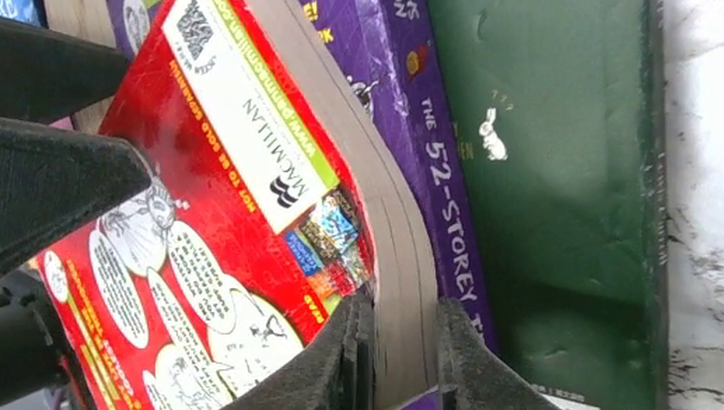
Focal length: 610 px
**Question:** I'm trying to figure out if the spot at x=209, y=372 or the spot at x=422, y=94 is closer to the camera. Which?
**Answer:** The spot at x=422, y=94.

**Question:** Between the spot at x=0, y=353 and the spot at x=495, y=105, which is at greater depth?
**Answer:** The spot at x=0, y=353.

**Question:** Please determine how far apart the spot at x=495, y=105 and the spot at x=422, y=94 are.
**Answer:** 1.9 centimetres.

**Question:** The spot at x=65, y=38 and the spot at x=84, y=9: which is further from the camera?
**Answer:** The spot at x=84, y=9.

